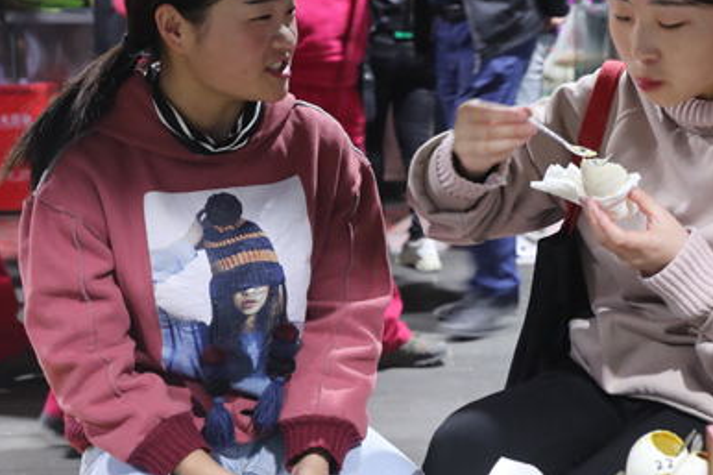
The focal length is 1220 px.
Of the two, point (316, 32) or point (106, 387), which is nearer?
point (106, 387)

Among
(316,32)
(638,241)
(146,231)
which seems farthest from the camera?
(316,32)

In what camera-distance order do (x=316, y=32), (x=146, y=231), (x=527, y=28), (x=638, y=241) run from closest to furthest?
(x=638, y=241), (x=146, y=231), (x=316, y=32), (x=527, y=28)

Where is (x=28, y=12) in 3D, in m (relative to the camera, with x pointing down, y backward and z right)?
(-1.15, -6.35, -1.67)

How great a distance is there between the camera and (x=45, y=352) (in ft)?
5.45

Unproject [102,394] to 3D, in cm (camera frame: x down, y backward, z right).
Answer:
(21, -164, -34)

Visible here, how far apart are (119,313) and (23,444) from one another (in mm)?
1736

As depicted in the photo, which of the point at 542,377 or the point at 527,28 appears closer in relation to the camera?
the point at 542,377

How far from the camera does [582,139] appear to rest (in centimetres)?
177

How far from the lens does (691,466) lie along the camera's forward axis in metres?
1.04

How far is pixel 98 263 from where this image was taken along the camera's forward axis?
1.69 m

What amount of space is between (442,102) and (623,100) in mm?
2601

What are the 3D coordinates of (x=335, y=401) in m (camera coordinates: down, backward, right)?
(0.24, -1.77, -0.03)

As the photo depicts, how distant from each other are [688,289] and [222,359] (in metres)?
0.67

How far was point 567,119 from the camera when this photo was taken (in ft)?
5.99

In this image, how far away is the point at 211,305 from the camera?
1744 millimetres

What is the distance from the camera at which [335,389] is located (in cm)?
179

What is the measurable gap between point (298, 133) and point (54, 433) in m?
1.79

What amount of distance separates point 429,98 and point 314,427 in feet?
10.5

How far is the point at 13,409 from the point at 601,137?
92.6 inches

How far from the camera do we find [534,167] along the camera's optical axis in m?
1.82

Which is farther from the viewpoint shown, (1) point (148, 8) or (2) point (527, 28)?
(2) point (527, 28)

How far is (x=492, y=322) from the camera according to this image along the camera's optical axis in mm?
4208
